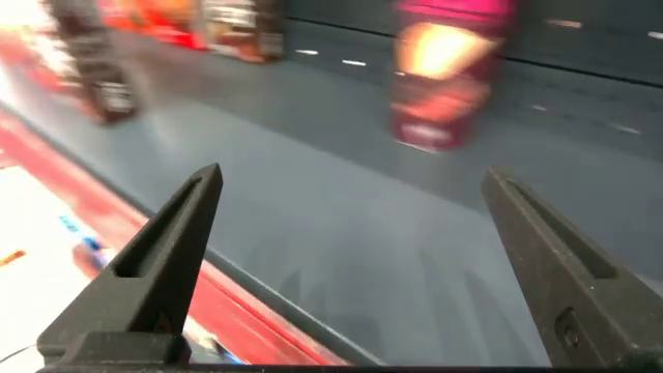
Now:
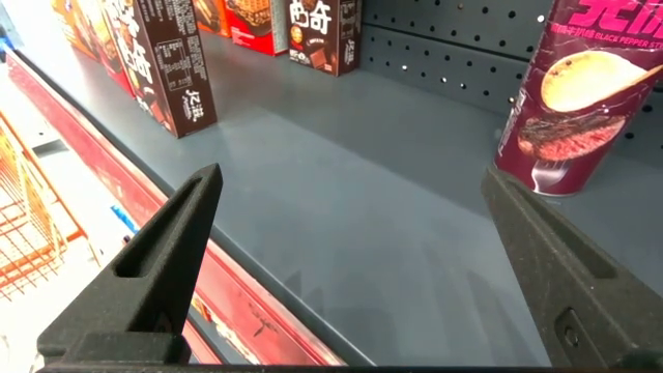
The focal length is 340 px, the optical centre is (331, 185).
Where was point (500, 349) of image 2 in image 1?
[388, 273]
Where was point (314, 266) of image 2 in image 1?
[234, 226]
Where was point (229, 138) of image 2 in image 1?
[158, 127]
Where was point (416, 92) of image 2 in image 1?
[336, 77]
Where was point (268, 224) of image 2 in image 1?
hidden
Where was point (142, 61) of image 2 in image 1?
[62, 57]
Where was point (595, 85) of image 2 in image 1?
[456, 56]
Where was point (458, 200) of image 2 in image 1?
[365, 164]
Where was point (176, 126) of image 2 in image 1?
[104, 119]
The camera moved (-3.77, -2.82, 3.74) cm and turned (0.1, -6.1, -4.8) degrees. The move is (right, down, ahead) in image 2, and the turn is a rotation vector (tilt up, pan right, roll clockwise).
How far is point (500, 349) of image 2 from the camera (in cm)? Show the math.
Match in image 1: (388, 273)
Lens distortion: small
Corrected for the turn = (388, 273) rotated by (-0.1, 6.1, 4.8) degrees = (418, 282)
Parallax in x = 418 - 500 = -82 px
Pixels from centre = 418 - 331 = 87 px
Depth = (focal length * move right - pixels from centre * move ahead) / parallax = (340 * (-3.77) - 87 * 3.74) / (-82) = (-1281.8 - 325.38) / (-82) = -1607.18 / (-82) = 19.6 cm
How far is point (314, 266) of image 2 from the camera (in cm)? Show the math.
Match in image 1: (234, 226)
Lens distortion: small
Corrected for the turn = (234, 226) rotated by (-0.1, 6.1, 4.8) degrees = (269, 219)
Parallax in y = 219 - 266 = -47 px
Pixels from centre = 219 - 185 = 34 px
Depth = (focal length * move down - pixels from centre * move ahead) / parallax = (340 * (-2.82) - 34 * 3.74) / (-47) = (-958.8 - 127.16) / (-47) = -1085.96 / (-47) = 23.1 cm
